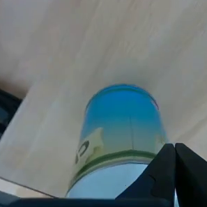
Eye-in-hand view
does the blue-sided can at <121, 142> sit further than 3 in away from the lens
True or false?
true
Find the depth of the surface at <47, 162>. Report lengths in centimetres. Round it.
approx. 23 cm
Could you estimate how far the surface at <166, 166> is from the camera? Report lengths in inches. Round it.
approx. 3 in
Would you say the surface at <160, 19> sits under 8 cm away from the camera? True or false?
false
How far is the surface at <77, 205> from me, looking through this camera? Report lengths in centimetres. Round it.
approx. 4 cm
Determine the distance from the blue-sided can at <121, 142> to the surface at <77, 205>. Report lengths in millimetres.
approx. 97 mm
